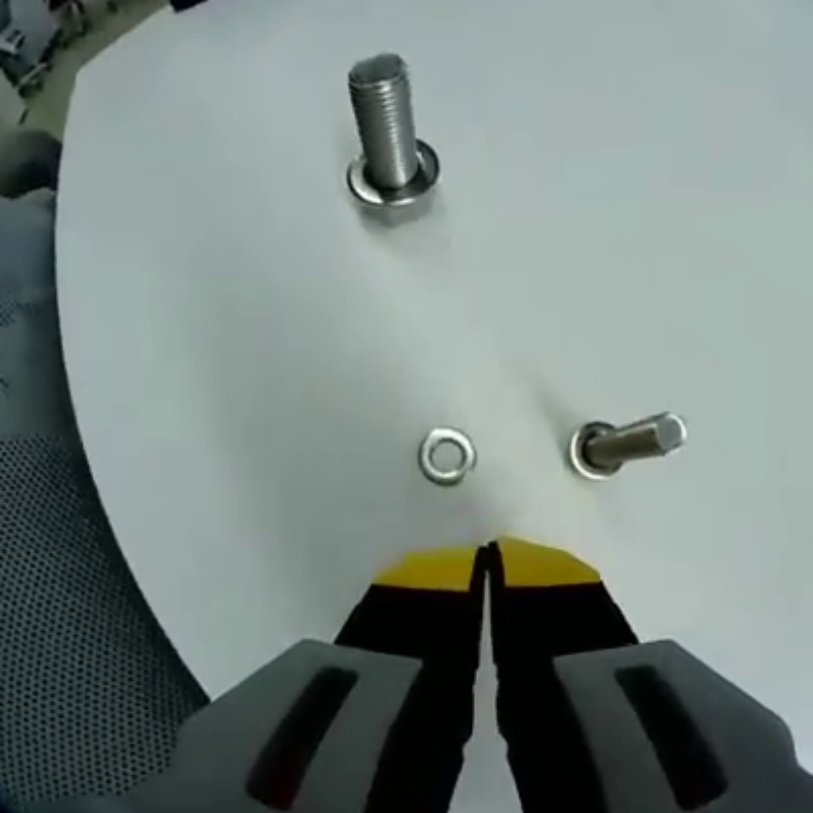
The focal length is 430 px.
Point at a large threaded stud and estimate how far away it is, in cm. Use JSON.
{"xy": [388, 136], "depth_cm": 12.8}
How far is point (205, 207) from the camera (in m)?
0.169
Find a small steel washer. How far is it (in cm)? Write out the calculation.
Pixel: (447, 459)
Edges: (425, 435), (465, 476)
Size in the image = √((465 - 425)² + (476 - 435)²) = 57 px
Physical size ≈ 1.9 cm
Depth = focal length × physical size / size in the image = 430 × 1.9 / 57 = 14.3 cm
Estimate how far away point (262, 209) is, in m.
0.168
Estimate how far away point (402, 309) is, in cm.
15.5
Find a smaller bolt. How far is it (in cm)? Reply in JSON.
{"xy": [627, 445], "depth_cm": 10.1}
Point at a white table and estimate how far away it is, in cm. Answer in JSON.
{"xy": [702, 171], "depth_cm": 18.1}
